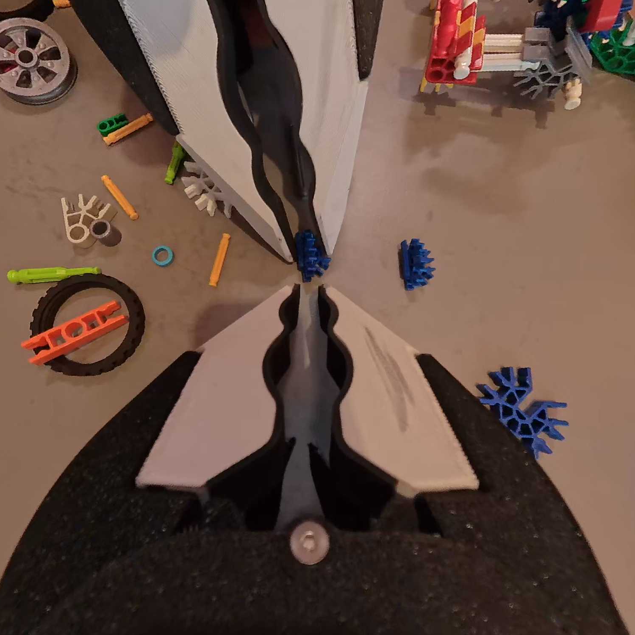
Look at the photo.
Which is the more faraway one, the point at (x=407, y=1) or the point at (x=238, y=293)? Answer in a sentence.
Between the point at (x=407, y=1) and the point at (x=238, y=293), the greater distance from the camera belongs to the point at (x=407, y=1).

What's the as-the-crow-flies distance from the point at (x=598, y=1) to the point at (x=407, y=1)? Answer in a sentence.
The segment joining the point at (x=598, y=1) and the point at (x=407, y=1) has a length of 3.8 in.

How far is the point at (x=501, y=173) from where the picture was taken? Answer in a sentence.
In this image, the depth of the point at (x=501, y=173) is roughly 6.8 in.

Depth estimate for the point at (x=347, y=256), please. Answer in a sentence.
Measured from the camera, the point at (x=347, y=256) is 6.4 in away.

